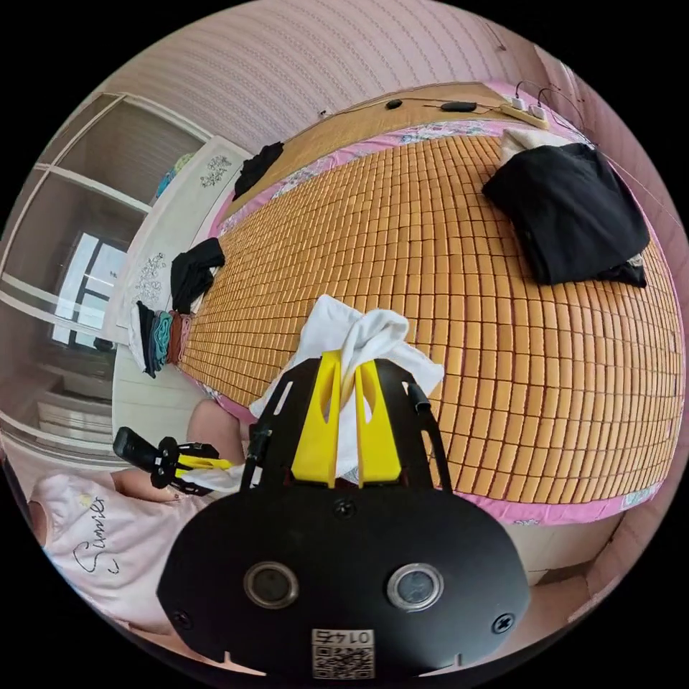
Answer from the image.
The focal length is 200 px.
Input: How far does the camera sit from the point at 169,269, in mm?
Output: 977mm.
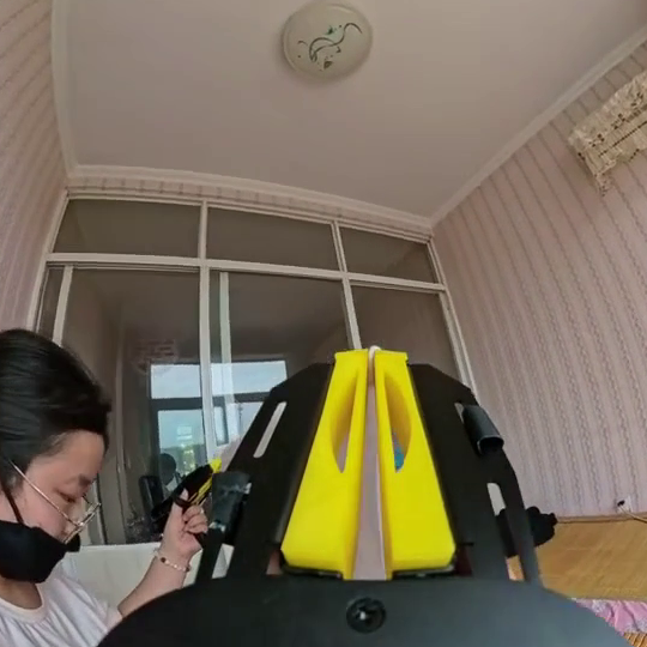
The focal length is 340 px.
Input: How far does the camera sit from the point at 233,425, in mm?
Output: 1797mm.
